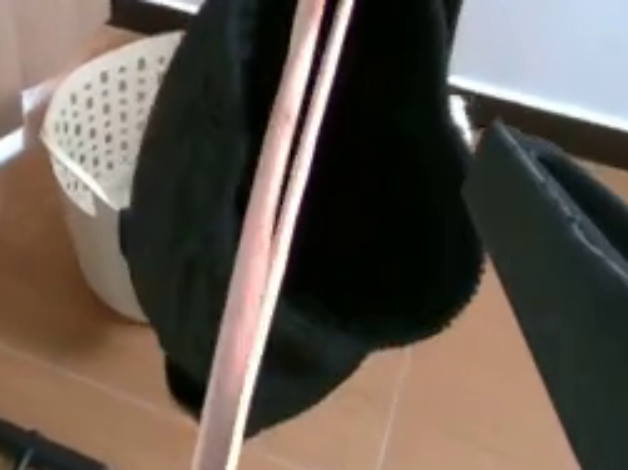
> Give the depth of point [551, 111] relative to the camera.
Seen from the camera, point [551, 111] lies at a depth of 170.7 centimetres.
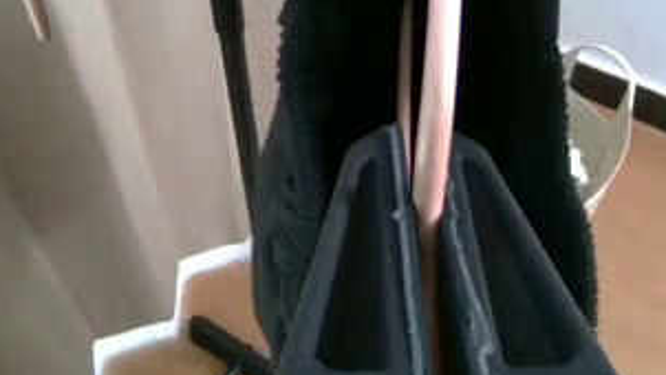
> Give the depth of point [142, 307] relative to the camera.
Seen from the camera, point [142, 307] lies at a depth of 113.2 centimetres.
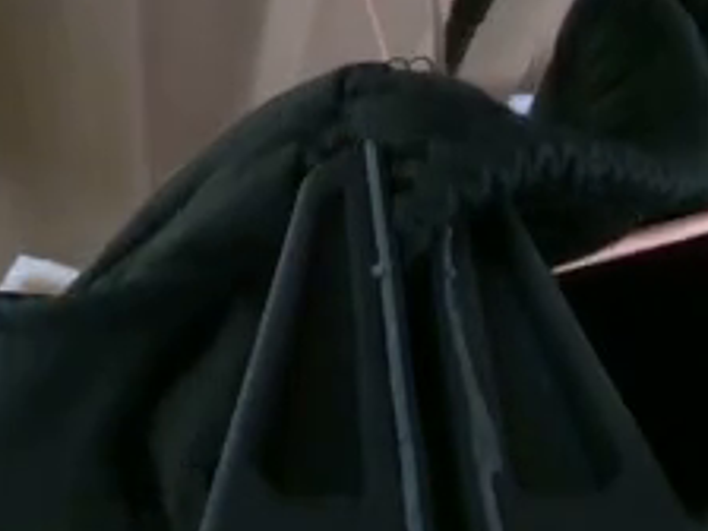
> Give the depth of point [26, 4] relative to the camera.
Seen from the camera, point [26, 4] lies at a depth of 86.6 centimetres.
